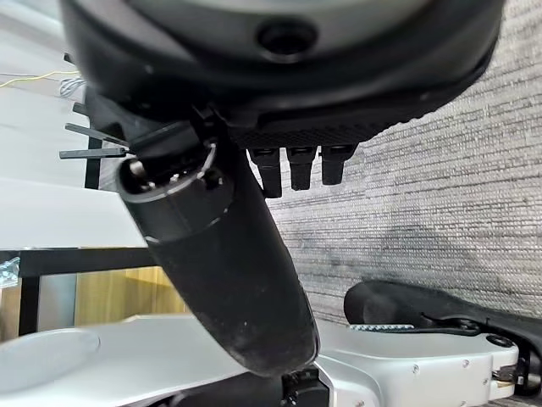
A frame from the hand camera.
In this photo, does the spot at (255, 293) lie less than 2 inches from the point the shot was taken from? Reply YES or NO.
NO
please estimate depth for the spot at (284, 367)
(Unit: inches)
~3.3 inches
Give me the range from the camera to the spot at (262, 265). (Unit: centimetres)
~6.8 centimetres
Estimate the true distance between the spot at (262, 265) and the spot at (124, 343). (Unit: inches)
~4.1 inches
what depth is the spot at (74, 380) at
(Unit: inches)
~3.8 inches
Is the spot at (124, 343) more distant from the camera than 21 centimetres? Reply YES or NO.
NO
